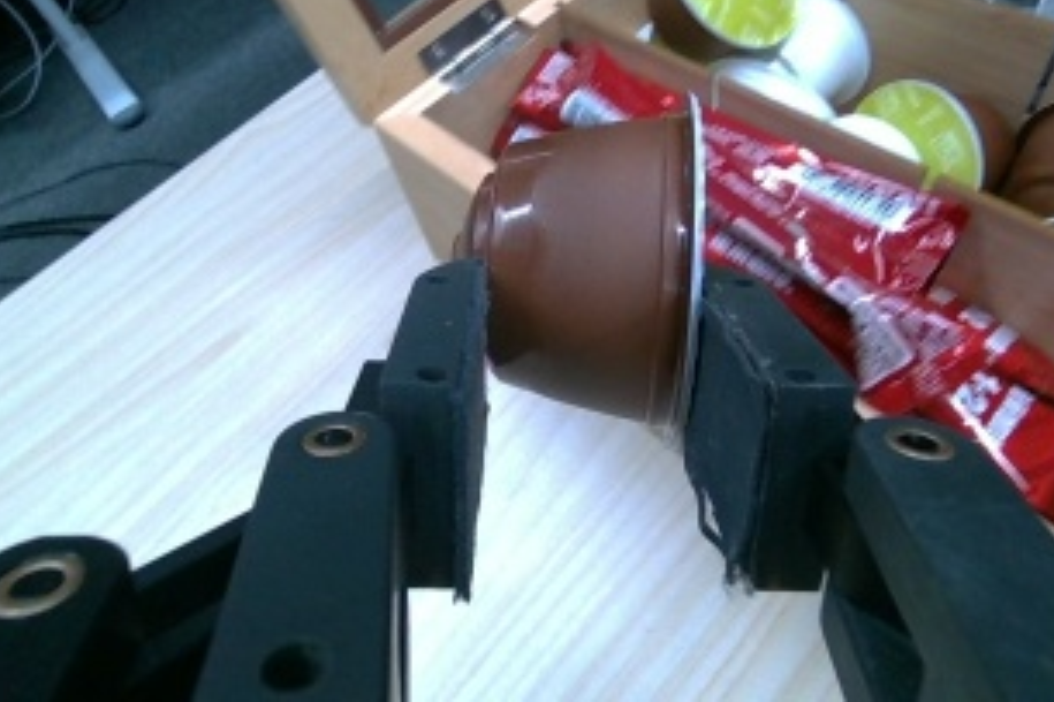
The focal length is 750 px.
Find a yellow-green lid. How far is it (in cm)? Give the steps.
Pixel: (910, 105)
Edges: (887, 85), (982, 175)
Apparent span = √((982 - 887)² + (175 - 85)²) = 131 px
Real span ≈ 4.1 cm
Depth = focal length · real span / apparent span = 750 · 4.1 / 131 = 23.5 cm
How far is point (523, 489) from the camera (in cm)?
24.4
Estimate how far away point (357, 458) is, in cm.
6.7
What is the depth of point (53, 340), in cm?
32.5
